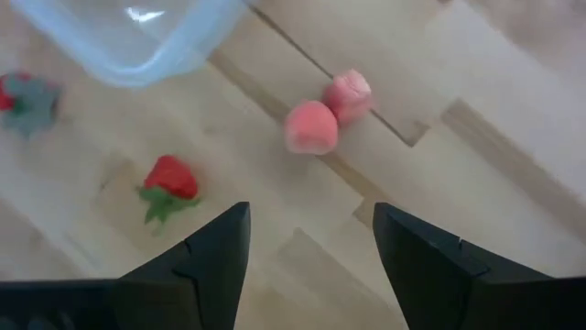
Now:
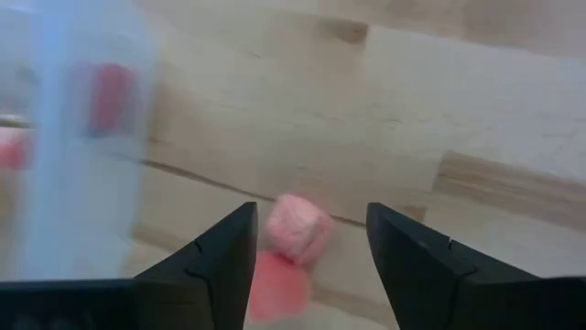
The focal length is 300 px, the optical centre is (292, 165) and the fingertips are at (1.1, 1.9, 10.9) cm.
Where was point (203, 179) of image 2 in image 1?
[287, 38]
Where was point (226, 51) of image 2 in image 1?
out of view
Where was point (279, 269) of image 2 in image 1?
[325, 114]
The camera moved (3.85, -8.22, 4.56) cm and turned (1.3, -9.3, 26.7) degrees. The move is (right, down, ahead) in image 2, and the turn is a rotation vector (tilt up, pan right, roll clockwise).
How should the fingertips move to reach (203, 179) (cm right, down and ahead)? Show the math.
Match in image 1: (287, 38)
Lens distortion: small
With the camera's turn undone = (287, 38) rotated by (-1.3, 9.3, -26.7) degrees = (279, 51)
Shift in y = 51 - 179 = -128 px
Pixels from centre = 51 - 165 = -114 px
Depth = (focal length * move down - pixels from centre * move ahead) / shift = (300 * (-8.22) - (-114) * 4.56) / (-128) = (-2466 - (-519.84)) / (-128) = -1946.16 / (-128) = 15.2 cm
Right of the camera = (x - centre x) * depth / focal length = (203 - 292) * 15.2 / 300 = -4.5 cm
Down from the camera = (y - centre y) * depth / focal length = (179 - 165) * 15.2 / 300 = 0.7 cm
From the fingertips = (right, down, depth) - fingertips = (-4.5, 0.7, 15.2) - (1.1, 1.9, 10.9) = (-5.6, -1.2, 4.3) cm
Between the fingers? no
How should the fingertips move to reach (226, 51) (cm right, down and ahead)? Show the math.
Match in image 1: out of view, so can't triangulate
Depth by eye ≈ 14.0 cm
Right of the camera = (x - centre x) * depth / focal length = (226 - 292) * 14.0 / 300 = -3.1 cm
Down from the camera = (y - centre y) * depth / focal length = (51 - 165) * 14.0 / 300 = -5.3 cm
From the fingertips = (right, down, depth) - fingertips = (-3.1, -5.3, 14.0) - (1.1, 1.9, 10.9) = (-4.2, -7.2, 3.1) cm
Between the fingers? no
